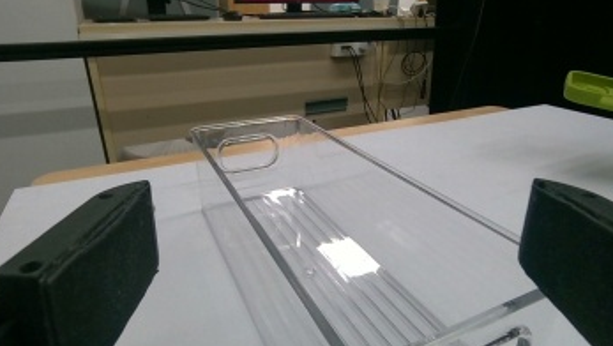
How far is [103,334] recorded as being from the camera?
69 millimetres

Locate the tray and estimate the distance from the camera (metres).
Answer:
(345, 251), 0.282 metres

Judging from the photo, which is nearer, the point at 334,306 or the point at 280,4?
the point at 334,306

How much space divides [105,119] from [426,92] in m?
1.427

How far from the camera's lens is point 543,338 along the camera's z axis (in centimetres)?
14.1

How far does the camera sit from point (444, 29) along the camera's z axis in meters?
1.417

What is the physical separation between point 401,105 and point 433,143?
1.417m

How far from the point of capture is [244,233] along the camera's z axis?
7.93 inches

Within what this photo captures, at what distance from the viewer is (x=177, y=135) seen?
4.848 feet

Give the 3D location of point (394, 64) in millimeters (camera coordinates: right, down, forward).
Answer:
(400, -495, 1750)

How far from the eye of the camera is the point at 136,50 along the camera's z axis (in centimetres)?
101.7

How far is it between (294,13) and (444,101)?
797 millimetres

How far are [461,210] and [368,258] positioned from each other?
0.102m

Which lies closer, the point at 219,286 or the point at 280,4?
the point at 219,286

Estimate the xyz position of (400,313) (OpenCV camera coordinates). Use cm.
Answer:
(5.5, 8.3, 22.7)

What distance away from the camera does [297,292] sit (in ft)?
0.434

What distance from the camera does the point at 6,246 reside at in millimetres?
291

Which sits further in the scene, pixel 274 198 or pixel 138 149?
pixel 138 149
